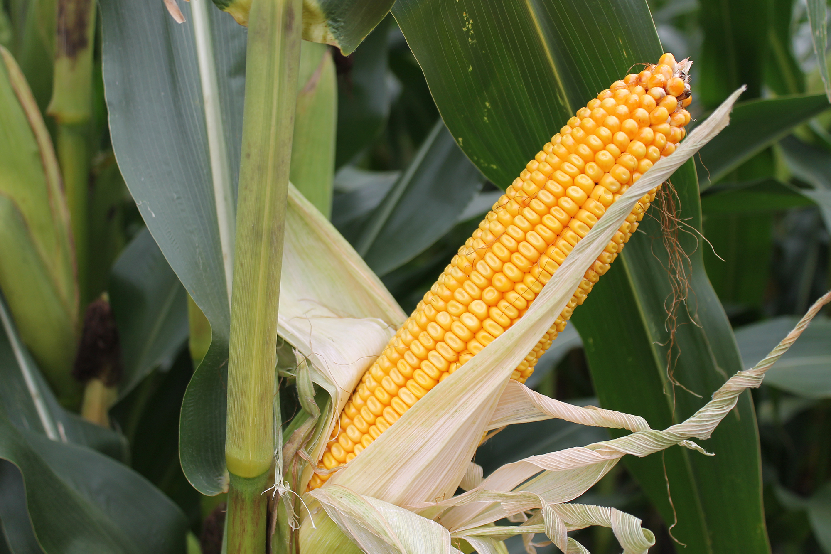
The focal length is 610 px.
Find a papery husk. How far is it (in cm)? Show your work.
Location: (485, 378)
Endpoints: (379, 498), (741, 89)
Apparent size = √((741 - 379)² + (498 - 89)²) = 546 px
Physical size ≈ 19.0 cm
Depth = focal length · physical size / apparent size = 610 · 19.0 / 546 = 21.2 cm
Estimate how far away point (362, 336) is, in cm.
24.8
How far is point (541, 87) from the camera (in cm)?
27.3
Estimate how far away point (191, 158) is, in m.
0.28
